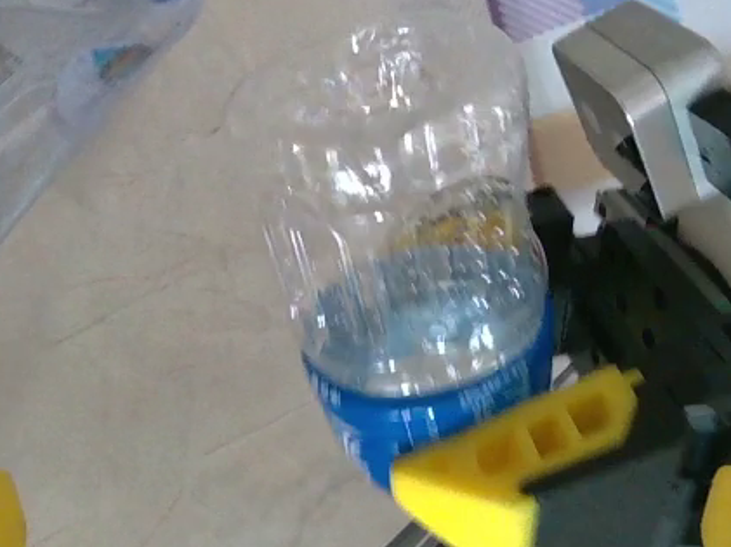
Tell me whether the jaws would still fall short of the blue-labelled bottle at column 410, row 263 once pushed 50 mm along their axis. Yes
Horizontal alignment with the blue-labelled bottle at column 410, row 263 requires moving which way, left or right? Right
